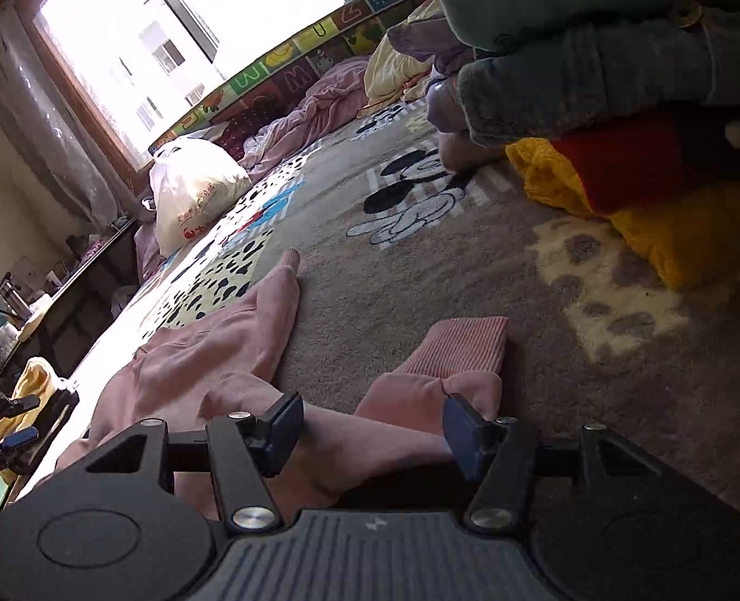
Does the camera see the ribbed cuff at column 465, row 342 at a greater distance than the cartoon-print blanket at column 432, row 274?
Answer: No.
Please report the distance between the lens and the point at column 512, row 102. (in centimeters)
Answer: Approximately 14.4 centimeters.
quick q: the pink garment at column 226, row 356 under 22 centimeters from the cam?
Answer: No.
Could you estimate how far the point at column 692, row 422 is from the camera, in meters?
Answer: 0.109 meters.
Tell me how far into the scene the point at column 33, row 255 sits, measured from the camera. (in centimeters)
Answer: Looks like 176.7 centimeters.
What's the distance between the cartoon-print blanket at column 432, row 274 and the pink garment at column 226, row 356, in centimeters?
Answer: Close to 19.0 centimeters.
